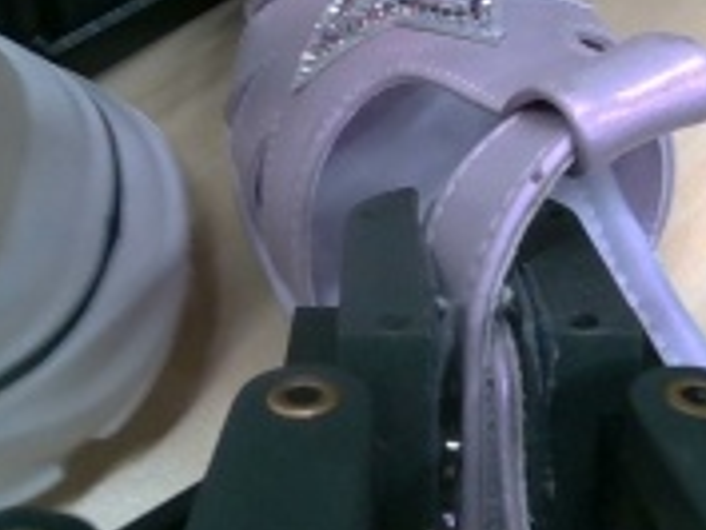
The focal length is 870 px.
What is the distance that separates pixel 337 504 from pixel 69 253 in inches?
2.99

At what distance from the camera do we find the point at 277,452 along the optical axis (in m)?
0.066

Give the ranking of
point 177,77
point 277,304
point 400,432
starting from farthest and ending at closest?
point 177,77 > point 277,304 > point 400,432

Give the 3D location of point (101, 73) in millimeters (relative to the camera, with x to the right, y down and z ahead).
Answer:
(-53, -41, 182)

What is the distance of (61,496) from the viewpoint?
145 mm

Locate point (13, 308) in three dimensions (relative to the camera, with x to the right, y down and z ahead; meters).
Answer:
(-0.046, 0.006, 0.118)

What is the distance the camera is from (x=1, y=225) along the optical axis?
11.3cm

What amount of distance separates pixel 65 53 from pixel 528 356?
126 millimetres

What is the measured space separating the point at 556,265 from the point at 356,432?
0.032 metres

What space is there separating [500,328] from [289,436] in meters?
0.029

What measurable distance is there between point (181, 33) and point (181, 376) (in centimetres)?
7.9

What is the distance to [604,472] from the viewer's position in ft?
0.263

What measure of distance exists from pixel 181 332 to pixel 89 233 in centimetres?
3.8

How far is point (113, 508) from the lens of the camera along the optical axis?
0.145 meters

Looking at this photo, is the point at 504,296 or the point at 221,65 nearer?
the point at 504,296

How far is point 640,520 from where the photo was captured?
7.3cm

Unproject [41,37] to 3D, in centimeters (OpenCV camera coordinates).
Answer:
(-6.2, -4.5, 17.1)

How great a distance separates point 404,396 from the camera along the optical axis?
0.079 meters

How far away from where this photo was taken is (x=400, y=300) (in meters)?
0.083

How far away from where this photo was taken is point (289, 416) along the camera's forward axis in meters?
0.070

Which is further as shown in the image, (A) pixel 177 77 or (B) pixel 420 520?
(A) pixel 177 77

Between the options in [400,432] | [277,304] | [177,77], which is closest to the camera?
[400,432]
